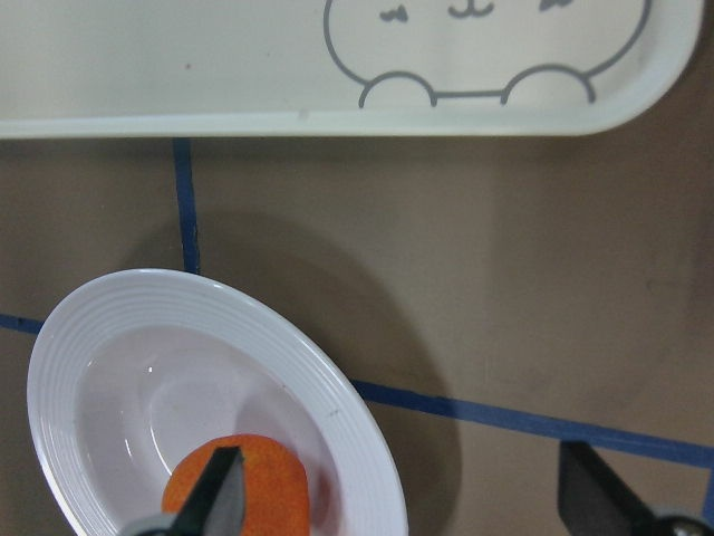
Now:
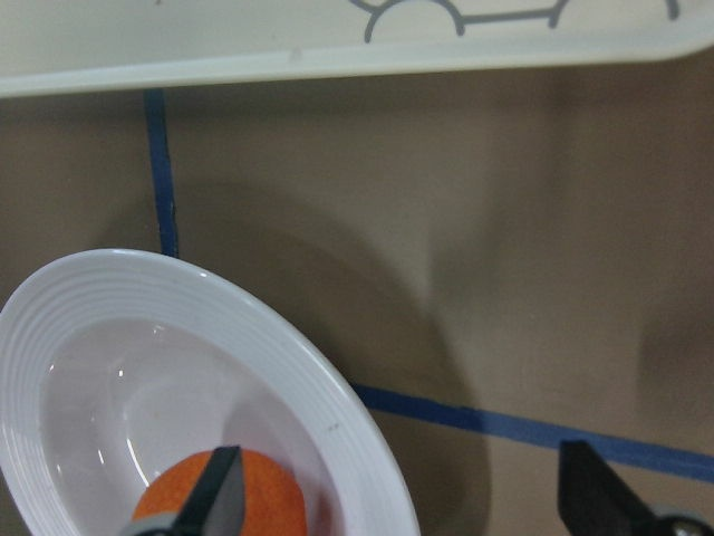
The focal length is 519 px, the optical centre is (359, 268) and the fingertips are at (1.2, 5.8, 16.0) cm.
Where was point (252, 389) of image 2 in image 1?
[263, 382]
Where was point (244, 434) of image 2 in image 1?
[255, 422]
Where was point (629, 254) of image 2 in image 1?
[565, 275]
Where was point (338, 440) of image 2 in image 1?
[338, 423]
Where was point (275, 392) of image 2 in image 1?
[283, 383]
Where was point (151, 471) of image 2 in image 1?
[171, 456]
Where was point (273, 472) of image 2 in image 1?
[281, 453]
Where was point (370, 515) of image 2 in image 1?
[364, 484]
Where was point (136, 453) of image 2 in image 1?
[158, 441]
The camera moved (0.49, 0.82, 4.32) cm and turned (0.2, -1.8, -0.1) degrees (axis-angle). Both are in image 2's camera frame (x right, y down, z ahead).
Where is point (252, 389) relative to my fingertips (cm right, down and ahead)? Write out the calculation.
Same point in image 1: (263, 382)
Lens distortion: small
With the camera's turn undone = (263, 382) rotated by (-0.2, 1.8, 0.1) degrees = (280, 383)
Disparity in x = 280 − 252 = 28 px
Pixels from centre = 280 − 359 = -79 px
Depth = (focal length × move right − pixels from centre × move ahead) / disparity = (519 × 0.49 − (-79) × 4.32) / 28 = (254.31 − (-341.28)) / 28 = 595.59 / 28 = 21.3 cm
Right of the camera = (x − centre x) × depth / focal length = (252 − 359) × 21.3 / 519 = -4.4 cm
Down from the camera = (y − centre y) × depth / focal length = (389 − 268) × 21.3 / 519 = 5.0 cm
Offset = (right, down, depth) − fingertips = (-4.4, 5.0, 21.3) − (1.2, 5.8, 16.0) = (-5.6, -0.8, 5.3) cm
Would the fingertips close on that exact spot? no
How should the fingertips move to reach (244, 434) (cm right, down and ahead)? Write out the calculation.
Same point in image 1: (255, 422)
Lens distortion: small
With the camera's turn undone = (255, 422) rotated by (-0.2, 1.8, 0.1) degrees = (271, 423)
Disparity in x = 271 − 244 = 27 px
Pixels from centre = 271 − 359 = -88 px
Depth = (focal length × move right − pixels from centre × move ahead) / disparity = (519 × 0.49 − (-88) × 4.32) / 27 = (254.31 − (-380.16)) / 27 = 634.47 / 27 = 23.5 cm
Right of the camera = (x − centre x) × depth / focal length = (244 − 359) × 23.5 / 519 = -5.2 cm
Down from the camera = (y − centre y) × depth / focal length = (434 − 268) × 23.5 / 519 = 7.5 cm
Offset = (right, down, depth) − fingertips = (-5.2, 7.5, 23.5) − (1.2, 5.8, 16.0) = (-6.4, 1.7, 7.5) cm
Would the fingertips close on that exact spot? no
